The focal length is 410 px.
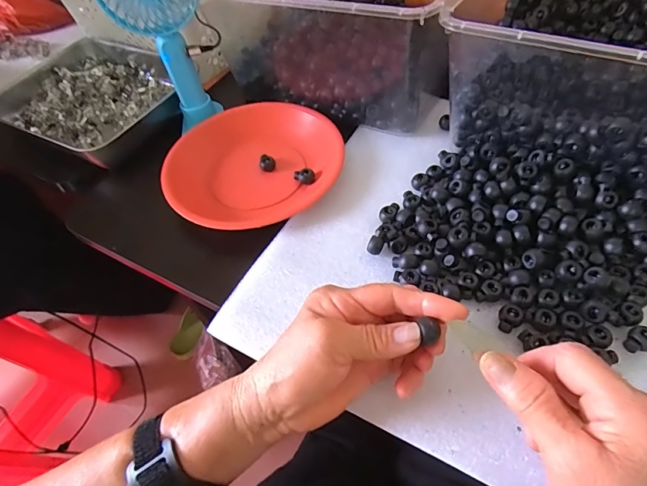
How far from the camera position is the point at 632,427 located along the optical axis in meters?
0.184

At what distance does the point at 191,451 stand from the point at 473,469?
0.597ft

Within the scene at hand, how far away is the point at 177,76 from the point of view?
47.4 centimetres

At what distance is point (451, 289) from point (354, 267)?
86mm

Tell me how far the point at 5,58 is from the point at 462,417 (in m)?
0.846

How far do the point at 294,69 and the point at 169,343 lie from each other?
0.904 m

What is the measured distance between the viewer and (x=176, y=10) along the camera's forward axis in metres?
0.440

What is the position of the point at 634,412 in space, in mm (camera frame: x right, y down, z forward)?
(141, 77, 187)

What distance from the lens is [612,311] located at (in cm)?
29.4

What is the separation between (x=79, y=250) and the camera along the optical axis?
32.01 inches

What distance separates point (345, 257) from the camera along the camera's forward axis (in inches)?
14.73

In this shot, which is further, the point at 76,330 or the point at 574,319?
the point at 76,330

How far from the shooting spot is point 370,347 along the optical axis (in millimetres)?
259

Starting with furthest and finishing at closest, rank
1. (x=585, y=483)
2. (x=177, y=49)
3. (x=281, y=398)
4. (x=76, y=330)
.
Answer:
1. (x=76, y=330)
2. (x=177, y=49)
3. (x=281, y=398)
4. (x=585, y=483)

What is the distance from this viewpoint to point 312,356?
0.251 metres

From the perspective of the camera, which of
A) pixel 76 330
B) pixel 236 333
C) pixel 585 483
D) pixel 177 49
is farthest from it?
pixel 76 330

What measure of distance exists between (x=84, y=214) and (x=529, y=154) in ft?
1.693

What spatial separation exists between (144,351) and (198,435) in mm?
972

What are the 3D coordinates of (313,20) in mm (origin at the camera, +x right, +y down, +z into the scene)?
(-12, -281, 520)

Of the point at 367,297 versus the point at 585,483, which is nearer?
the point at 585,483

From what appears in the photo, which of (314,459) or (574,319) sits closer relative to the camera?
(574,319)

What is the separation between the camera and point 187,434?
269 mm

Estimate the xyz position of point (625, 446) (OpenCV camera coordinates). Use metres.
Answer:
(0.135, 0.091, 0.183)
